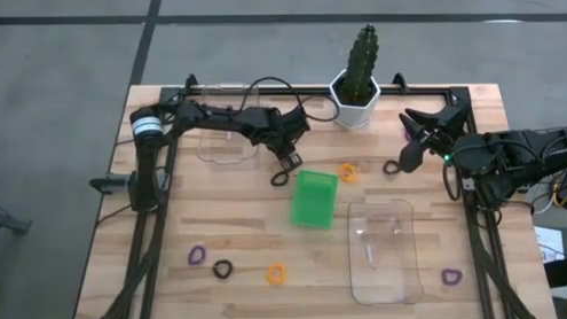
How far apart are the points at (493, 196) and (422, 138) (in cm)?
31.5
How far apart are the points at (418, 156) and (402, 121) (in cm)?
10.0
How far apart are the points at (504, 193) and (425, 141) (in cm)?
32.3
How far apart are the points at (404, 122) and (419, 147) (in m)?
0.085
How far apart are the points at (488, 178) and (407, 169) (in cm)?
14.4
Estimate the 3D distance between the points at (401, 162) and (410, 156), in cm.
3.3
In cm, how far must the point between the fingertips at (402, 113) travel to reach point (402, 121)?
2.2
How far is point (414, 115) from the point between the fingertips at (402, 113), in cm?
2.5
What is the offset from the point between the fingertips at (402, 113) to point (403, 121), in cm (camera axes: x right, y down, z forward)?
-0.2, 1.8, -1.8
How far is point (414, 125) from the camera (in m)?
0.739
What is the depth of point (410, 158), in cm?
68.3
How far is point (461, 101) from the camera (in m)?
0.739
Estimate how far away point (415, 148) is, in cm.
68.6
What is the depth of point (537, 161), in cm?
63.5
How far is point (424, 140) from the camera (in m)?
0.710
